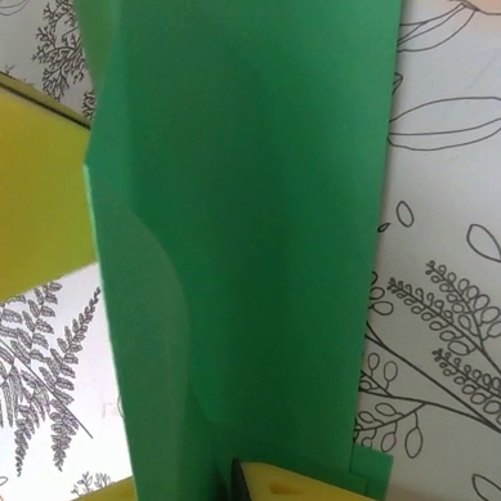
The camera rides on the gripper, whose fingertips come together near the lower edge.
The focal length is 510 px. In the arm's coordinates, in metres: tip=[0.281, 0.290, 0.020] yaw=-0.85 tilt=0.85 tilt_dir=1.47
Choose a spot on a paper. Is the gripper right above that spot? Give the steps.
Paper: pixel (255, 205)
Where the gripper would land: (212, 486)
Error right in the picture: about 0.014 m
Error up in the picture: about 0.050 m
Picture right, in the arm's axes = (cos(yaw), sin(yaw)) = (cos(-0.85), sin(-0.85)) = (0.660, -0.751)
Picture up, in the arm's axes = (-sin(yaw), cos(yaw)) = (0.751, 0.660)
Move = error right * picture right + error up * picture up = 0.014 * (0.660, -0.751) + 0.050 * (0.751, 0.660) = (0.047, 0.022) m
Goal = tip + move = (0.281, 0.290) + (0.047, 0.022) = (0.328, 0.312) m
Length of the move = sqrt(0.047^2 + 0.022^2) = 0.052 m
Lined up (within 0.02 m)? 0.052 >= 0.02, so no
